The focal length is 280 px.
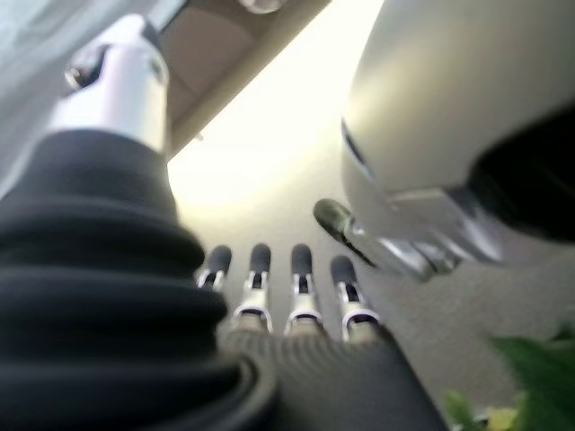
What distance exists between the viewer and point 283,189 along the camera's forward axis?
690mm

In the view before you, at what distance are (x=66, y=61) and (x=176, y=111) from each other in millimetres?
212

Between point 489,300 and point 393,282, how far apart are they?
0.16 metres

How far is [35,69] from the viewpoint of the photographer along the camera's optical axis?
0.52 metres

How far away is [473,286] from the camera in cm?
54.8

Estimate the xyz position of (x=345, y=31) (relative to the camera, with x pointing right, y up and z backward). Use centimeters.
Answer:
(18.4, 40.2, -69.9)

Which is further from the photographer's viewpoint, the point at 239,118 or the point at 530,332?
the point at 239,118

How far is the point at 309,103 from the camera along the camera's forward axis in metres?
0.70

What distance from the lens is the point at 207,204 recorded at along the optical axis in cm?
71.6

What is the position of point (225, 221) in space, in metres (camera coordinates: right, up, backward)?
(-0.111, -0.060, -0.705)

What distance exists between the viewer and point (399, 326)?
0.57 meters

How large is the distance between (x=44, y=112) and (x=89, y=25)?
0.627 feet

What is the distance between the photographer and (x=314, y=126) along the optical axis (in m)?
0.69

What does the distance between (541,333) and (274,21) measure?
29.79 inches

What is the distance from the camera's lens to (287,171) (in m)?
0.69

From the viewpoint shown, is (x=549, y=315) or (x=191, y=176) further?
(x=191, y=176)

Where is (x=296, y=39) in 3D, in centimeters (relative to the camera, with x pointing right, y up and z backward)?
(6.1, 35.0, -63.6)

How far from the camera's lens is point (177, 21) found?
592mm

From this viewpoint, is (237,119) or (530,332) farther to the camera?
(237,119)

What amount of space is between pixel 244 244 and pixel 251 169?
18.9 centimetres

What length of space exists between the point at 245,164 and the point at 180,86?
0.748 feet
